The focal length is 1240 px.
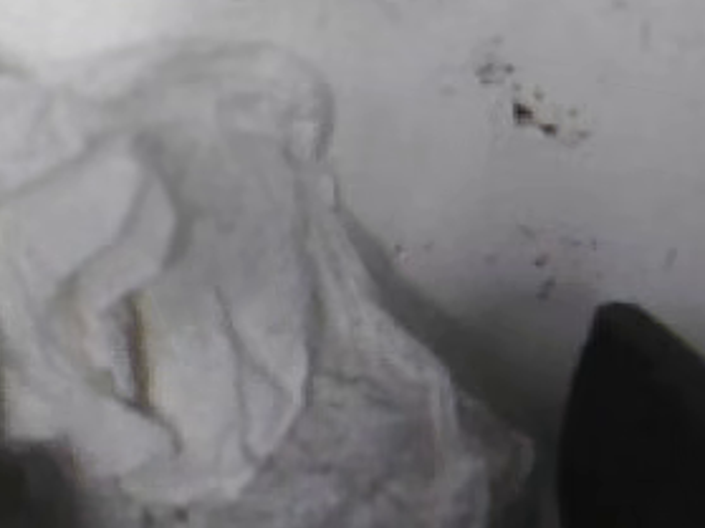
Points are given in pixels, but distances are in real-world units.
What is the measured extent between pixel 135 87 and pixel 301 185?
1.7 centimetres

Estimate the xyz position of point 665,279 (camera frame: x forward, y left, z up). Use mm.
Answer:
(117, -29, -1)

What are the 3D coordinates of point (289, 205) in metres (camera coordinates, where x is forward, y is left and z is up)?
(0.108, 0.006, 0.005)

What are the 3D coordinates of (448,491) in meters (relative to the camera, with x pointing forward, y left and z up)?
(0.107, -0.008, -0.019)

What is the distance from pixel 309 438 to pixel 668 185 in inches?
1.59

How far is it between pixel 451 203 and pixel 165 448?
33 millimetres

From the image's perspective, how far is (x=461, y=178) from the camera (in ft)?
0.366

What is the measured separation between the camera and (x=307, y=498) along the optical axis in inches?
4.16

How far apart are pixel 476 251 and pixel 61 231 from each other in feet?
0.120

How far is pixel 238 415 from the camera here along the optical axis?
104mm

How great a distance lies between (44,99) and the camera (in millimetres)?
107

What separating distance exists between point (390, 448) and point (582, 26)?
0.042 m

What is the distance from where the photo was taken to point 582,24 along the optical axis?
0.370ft

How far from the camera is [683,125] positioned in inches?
4.51

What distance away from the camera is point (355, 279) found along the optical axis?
0.109 m

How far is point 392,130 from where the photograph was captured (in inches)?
4.38

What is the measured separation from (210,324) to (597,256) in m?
0.036

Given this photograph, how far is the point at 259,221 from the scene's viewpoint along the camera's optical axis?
0.106m
